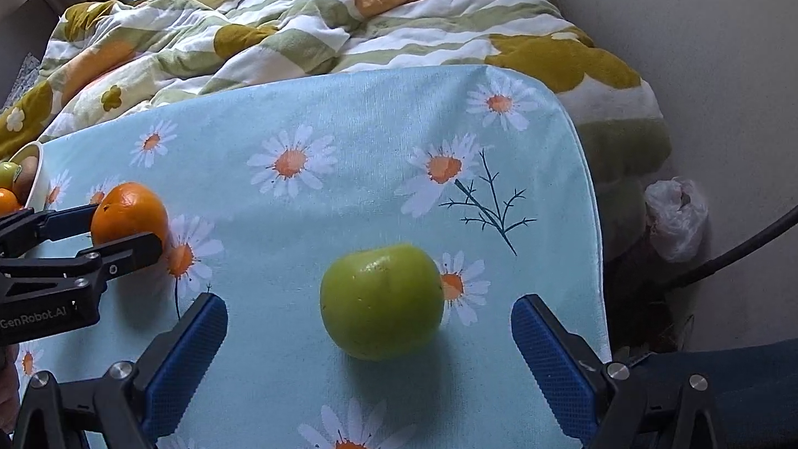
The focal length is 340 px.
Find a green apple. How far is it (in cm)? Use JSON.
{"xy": [381, 300], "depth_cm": 12.0}
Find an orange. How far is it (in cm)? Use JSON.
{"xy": [128, 212], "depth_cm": 16.4}
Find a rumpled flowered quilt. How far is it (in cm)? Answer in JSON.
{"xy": [310, 29], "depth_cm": 55.0}
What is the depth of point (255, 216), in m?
0.201
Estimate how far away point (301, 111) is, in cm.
24.6
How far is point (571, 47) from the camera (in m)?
0.363
